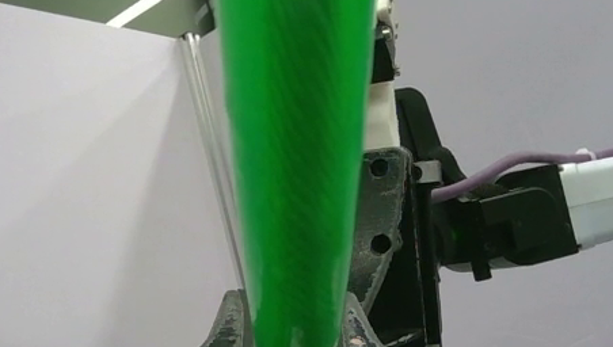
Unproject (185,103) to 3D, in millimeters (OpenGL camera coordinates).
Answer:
(-223, 126, -1095)

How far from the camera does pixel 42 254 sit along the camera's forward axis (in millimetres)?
803

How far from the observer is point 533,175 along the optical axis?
35.1 centimetres

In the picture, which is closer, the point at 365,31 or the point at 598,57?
the point at 365,31

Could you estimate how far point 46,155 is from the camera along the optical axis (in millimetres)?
846

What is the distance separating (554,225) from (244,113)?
31.2cm

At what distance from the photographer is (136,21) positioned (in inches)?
69.12

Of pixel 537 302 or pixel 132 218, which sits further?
pixel 132 218

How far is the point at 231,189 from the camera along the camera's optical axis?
1121 mm

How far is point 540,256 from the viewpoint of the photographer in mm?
335

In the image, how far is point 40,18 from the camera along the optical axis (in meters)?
0.891

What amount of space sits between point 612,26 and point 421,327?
2.292 feet

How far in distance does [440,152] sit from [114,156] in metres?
0.702

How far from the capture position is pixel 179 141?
1064mm

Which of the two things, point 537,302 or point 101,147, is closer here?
point 537,302

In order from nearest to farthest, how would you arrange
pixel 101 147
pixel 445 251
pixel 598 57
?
1. pixel 445 251
2. pixel 598 57
3. pixel 101 147

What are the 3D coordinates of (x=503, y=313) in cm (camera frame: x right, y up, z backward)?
(29.4, -20.9, -85.5)

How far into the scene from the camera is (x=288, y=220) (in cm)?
7.0

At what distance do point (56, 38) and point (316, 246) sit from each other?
3.078 ft

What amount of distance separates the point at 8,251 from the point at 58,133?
194 millimetres

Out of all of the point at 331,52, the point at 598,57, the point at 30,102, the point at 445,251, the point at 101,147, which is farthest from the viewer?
the point at 101,147

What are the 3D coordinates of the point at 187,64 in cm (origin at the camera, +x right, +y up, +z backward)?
(-22.2, 20.2, -112.1)

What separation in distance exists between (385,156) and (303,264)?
160mm
